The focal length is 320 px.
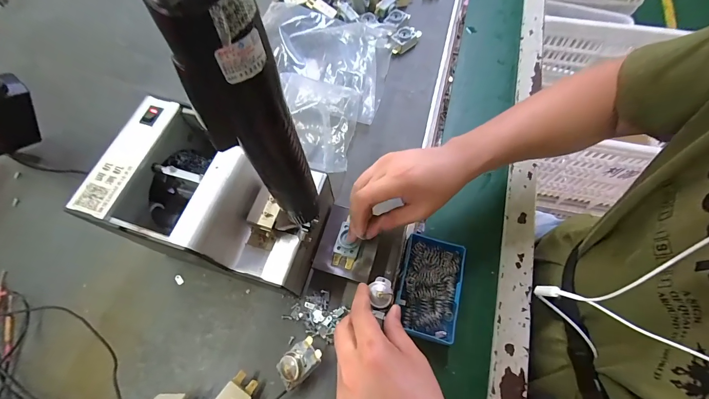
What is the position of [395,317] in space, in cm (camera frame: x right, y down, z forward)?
(3.9, 11.1, 29.9)

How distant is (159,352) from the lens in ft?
1.15

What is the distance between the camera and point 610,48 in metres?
0.82

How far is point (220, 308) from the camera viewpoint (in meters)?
0.37

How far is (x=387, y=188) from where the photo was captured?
0.29m

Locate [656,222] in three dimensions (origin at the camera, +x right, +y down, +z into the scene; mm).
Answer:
(269, 20, 283)

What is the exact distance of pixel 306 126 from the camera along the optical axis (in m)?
0.46

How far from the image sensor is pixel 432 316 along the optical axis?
36.3 cm

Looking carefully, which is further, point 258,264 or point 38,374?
point 38,374

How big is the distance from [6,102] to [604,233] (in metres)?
0.67

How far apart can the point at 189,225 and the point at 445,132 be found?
0.39 metres

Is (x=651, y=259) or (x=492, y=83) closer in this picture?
(x=651, y=259)

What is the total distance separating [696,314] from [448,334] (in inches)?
8.10

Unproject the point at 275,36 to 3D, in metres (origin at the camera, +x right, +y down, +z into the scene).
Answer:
(-0.117, -0.243, 0.475)

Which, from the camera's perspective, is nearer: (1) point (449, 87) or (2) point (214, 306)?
(2) point (214, 306)

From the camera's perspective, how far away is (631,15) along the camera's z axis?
126.2 centimetres

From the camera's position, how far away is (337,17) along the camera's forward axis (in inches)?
20.54

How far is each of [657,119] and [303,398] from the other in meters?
0.45

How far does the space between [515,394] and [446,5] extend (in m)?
0.59

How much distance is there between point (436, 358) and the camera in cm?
36.5

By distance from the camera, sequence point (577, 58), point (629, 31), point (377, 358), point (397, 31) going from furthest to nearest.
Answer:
point (577, 58) → point (629, 31) → point (397, 31) → point (377, 358)

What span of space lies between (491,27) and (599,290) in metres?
0.48

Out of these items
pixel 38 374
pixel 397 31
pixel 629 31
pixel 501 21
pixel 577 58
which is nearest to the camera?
pixel 38 374
